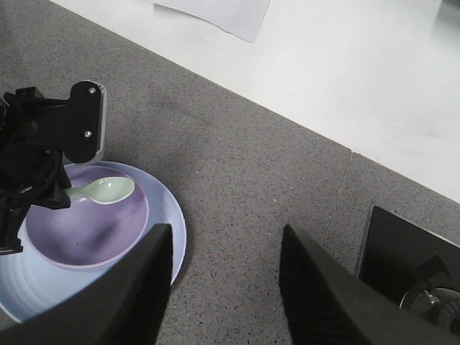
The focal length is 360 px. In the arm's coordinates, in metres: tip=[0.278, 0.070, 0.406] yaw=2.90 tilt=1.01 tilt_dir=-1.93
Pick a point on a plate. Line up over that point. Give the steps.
Plate: pixel (34, 284)
Spot straight below the gripper: below the picture
Gap right in the picture: about -0.153 m
Gap up in the picture: about 0.076 m
Picture right, in the arm's axes = (cos(yaw), sin(yaw)) = (cos(2.90), sin(2.90)) = (-0.971, 0.239)
Picture up, in the arm's axes = (-sin(yaw), cos(yaw)) = (-0.239, -0.971)
Move = gap right * picture right + gap up * picture up = -0.153 * (-0.971, 0.239) + 0.076 * (-0.239, -0.971) = (0.130, -0.110) m
Target = tip + move = (0.278, 0.070) + (0.130, -0.110) = (0.408, -0.040) m
Length of the move = sqrt(0.130^2 + (-0.110)^2) = 0.170 m
Lined up to begin with (within 0.02 m)? 0.170 >= 0.02, so no
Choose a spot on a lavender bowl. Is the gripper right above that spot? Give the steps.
Lavender bowl: pixel (88, 235)
Spot straight below the gripper: below the picture
Gap right in the picture: about -0.111 m
Gap up in the picture: about 0.140 m
Picture right, in the arm's axes = (cos(yaw), sin(yaw)) = (cos(2.90), sin(2.90)) = (-0.971, 0.239)
Picture up, in the arm's axes = (-sin(yaw), cos(yaw)) = (-0.239, -0.971)
Move = gap right * picture right + gap up * picture up = -0.111 * (-0.971, 0.239) + 0.140 * (-0.239, -0.971) = (0.074, -0.162) m
Target = tip + move = (0.278, 0.070) + (0.074, -0.162) = (0.352, -0.092) m
Length of the move = sqrt(0.074^2 + (-0.162)^2) = 0.178 m
Lined up (within 0.02 m)? 0.178 >= 0.02, so no
